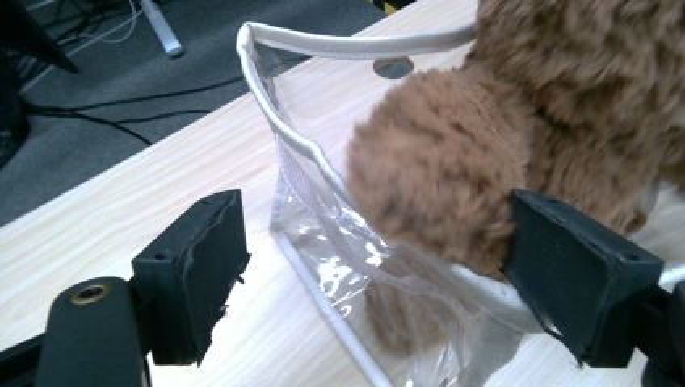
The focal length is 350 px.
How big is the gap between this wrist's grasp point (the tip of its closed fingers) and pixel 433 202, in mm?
22

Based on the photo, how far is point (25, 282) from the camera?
1.088 feet

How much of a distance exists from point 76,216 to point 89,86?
1.459 m

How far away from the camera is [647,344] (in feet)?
0.208

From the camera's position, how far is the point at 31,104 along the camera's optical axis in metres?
1.416

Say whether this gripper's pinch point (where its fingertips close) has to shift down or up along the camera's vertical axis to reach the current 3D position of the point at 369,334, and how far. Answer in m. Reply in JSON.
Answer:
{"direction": "down", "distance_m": 0.106}

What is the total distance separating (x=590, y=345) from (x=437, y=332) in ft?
0.731

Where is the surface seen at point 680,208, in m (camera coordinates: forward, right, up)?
(0.312, 0.303, -0.013)

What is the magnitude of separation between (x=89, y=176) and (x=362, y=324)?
1317 millimetres

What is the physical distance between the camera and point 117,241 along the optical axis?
34.7 cm

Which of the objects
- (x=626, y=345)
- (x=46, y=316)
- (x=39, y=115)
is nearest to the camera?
(x=626, y=345)

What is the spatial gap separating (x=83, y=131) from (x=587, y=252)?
1673mm

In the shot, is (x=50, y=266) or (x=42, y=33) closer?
(x=50, y=266)

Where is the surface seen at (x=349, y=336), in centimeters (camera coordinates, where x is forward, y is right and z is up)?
(28.1, 0.6, -11.4)

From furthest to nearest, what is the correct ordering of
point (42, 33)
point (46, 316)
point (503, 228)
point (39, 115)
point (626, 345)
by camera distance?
1. point (39, 115)
2. point (42, 33)
3. point (46, 316)
4. point (503, 228)
5. point (626, 345)

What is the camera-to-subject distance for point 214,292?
0.256 ft

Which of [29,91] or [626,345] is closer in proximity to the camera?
[626,345]

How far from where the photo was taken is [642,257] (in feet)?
0.210

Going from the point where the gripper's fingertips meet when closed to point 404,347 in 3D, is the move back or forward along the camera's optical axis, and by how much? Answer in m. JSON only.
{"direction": "forward", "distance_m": 0.160}

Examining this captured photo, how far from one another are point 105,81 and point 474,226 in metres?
1.817

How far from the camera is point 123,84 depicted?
4.823ft

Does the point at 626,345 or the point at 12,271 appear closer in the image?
the point at 626,345

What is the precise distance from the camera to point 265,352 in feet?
0.921

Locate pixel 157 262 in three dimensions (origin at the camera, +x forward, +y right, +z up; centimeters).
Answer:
(6.3, -3.4, -1.2)

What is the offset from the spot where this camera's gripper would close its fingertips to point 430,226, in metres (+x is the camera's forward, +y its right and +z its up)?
(0.006, 0.020, -0.004)

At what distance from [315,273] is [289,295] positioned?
2.9 centimetres

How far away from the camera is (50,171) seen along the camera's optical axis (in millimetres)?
1253
